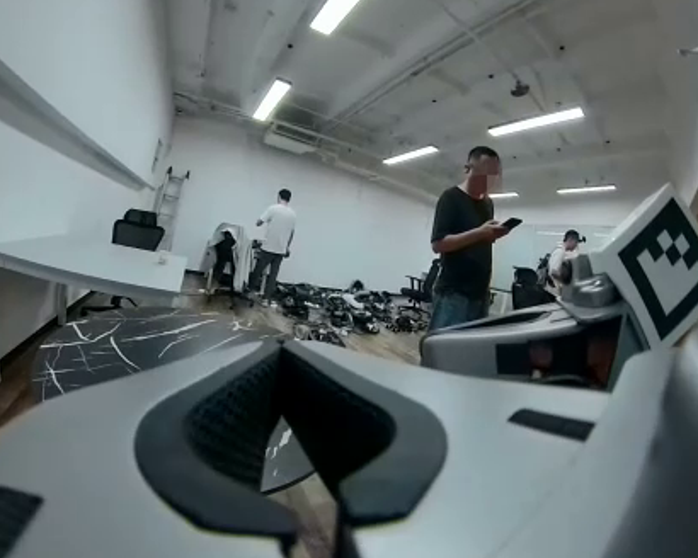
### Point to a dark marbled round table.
(130, 341)

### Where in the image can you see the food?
Food not found

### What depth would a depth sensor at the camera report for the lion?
Not in the image

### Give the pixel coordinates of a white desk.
(77, 259)

